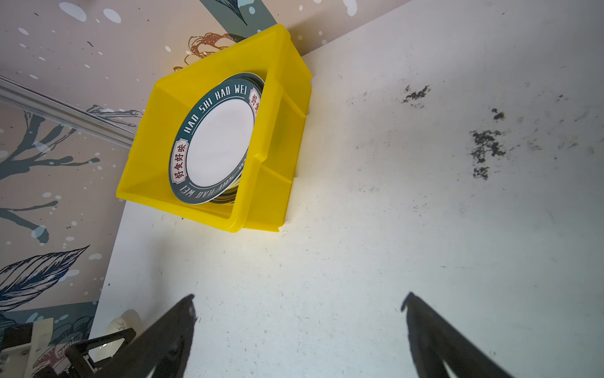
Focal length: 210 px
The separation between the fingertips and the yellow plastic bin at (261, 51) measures 31.1 cm.
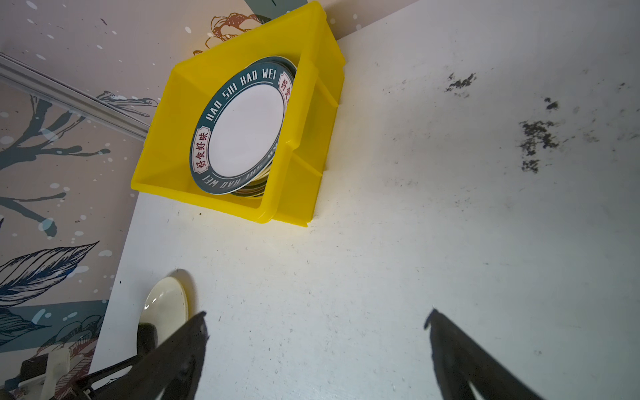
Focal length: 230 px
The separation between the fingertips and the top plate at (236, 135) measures 27.7 cm.
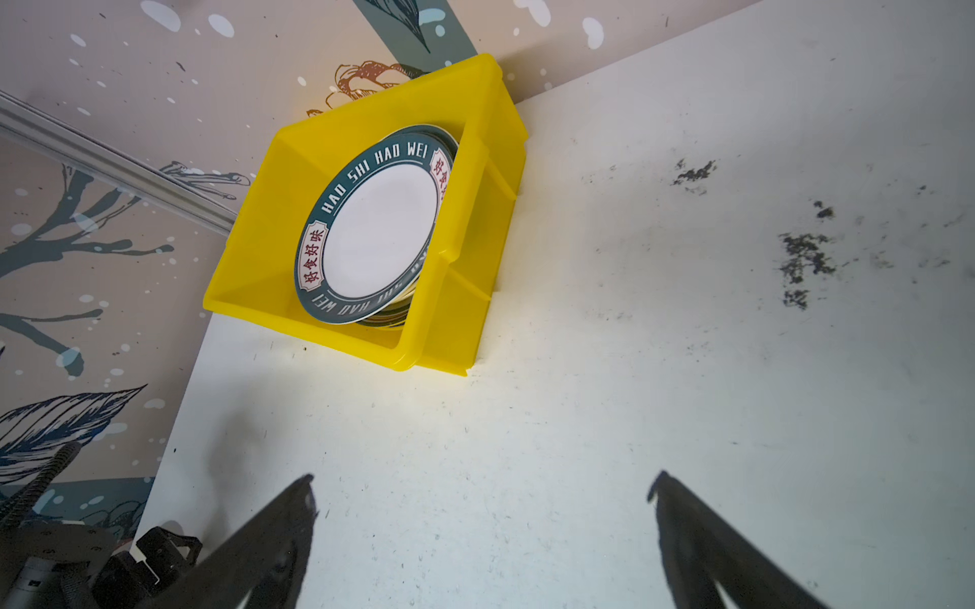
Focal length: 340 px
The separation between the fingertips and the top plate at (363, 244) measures 26.9 cm.
